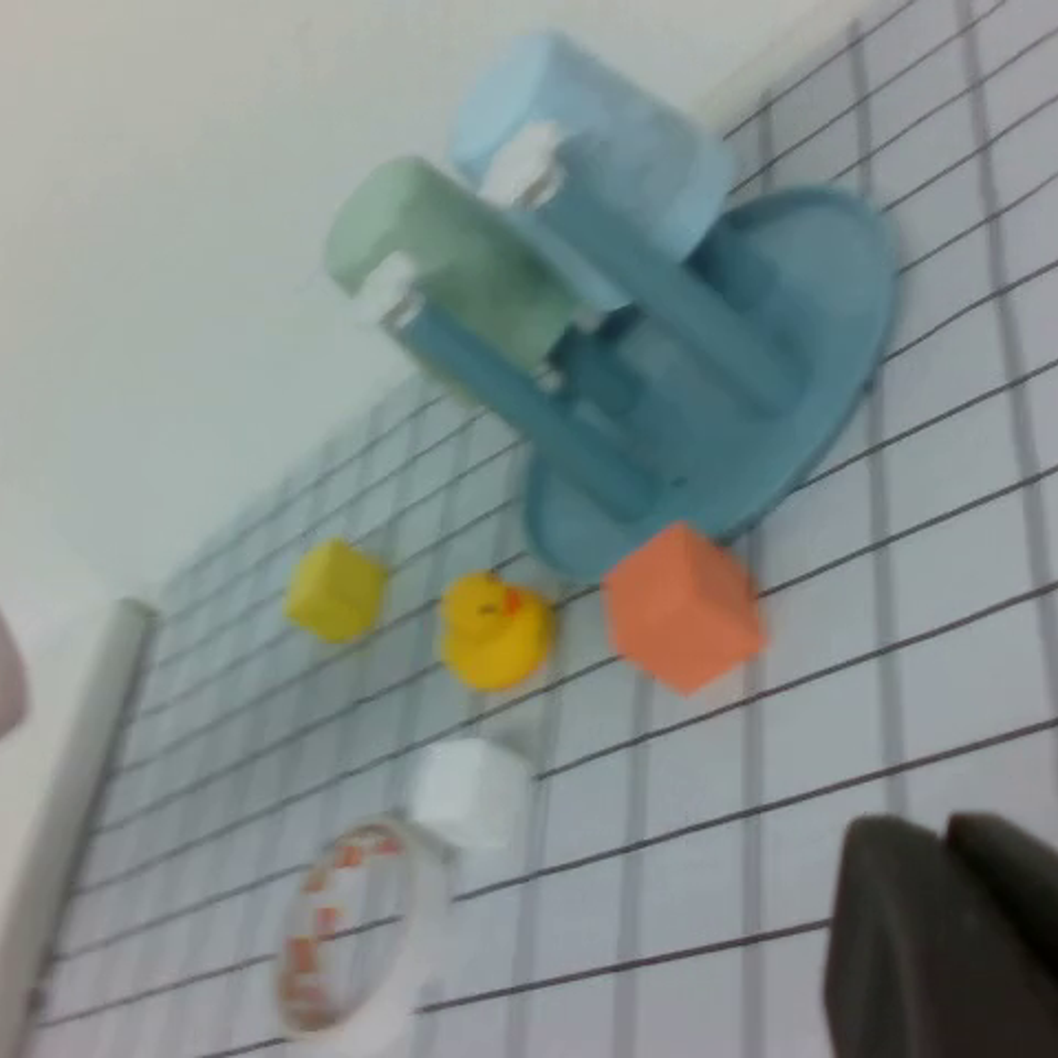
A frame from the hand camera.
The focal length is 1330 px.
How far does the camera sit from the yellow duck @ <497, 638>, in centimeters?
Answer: ~46.6 cm.
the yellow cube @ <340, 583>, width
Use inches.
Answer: ~1.6 in.
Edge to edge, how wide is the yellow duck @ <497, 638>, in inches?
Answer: ~1.5 in.
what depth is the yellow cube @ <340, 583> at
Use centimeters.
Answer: ~59.4 cm.
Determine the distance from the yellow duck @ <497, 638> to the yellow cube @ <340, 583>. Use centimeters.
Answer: ~14.2 cm.
